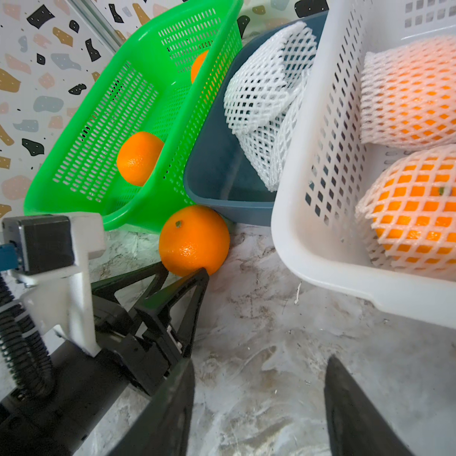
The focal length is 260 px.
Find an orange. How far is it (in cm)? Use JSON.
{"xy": [194, 233], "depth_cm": 24.9}
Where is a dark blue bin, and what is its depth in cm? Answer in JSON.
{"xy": [222, 182], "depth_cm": 31.9}
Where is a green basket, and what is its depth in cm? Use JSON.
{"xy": [144, 95], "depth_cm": 48.3}
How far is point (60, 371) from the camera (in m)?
0.166
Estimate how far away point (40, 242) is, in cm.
14.6
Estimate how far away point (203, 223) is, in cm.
25.4
